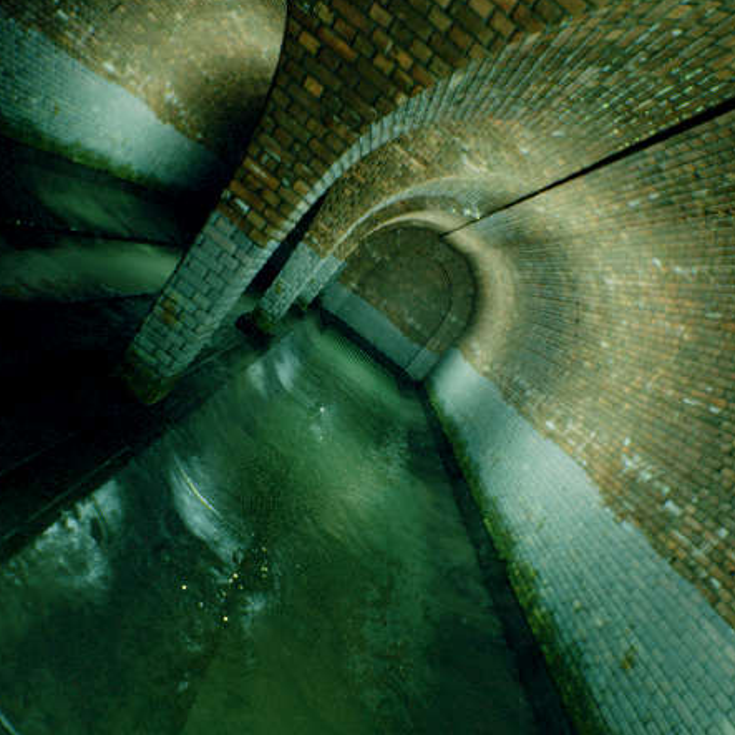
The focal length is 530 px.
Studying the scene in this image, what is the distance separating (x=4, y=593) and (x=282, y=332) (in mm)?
9058

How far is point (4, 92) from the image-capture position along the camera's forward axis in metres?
7.65

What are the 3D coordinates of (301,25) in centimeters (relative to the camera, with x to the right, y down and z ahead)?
(-44, -215, 350)

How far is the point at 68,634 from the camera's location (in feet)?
8.52

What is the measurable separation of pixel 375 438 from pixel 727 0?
9124 millimetres

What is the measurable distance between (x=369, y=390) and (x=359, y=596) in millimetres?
9800

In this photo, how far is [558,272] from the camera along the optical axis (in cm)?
974

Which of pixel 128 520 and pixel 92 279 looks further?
pixel 92 279

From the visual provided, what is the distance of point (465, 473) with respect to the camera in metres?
10.3

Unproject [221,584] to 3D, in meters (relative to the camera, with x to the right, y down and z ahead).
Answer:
(-1.13, 1.67, 3.89)

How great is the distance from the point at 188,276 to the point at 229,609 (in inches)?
99.0

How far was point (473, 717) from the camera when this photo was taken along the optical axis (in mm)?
4563

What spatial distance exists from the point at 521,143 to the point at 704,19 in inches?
146

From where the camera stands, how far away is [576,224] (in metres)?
7.31

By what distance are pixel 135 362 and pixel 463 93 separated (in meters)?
3.16

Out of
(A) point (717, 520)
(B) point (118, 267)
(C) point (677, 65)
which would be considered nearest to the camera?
(C) point (677, 65)

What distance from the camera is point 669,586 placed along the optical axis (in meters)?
4.81

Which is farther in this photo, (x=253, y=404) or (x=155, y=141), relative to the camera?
(x=155, y=141)

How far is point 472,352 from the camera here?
51.8 ft

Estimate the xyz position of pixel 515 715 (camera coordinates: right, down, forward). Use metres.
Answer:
(1.33, 3.18, 4.71)

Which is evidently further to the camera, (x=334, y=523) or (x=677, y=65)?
(x=334, y=523)

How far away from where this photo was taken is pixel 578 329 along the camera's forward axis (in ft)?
30.2

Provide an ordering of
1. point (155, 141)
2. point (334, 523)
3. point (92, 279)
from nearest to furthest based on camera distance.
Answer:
1. point (334, 523)
2. point (92, 279)
3. point (155, 141)
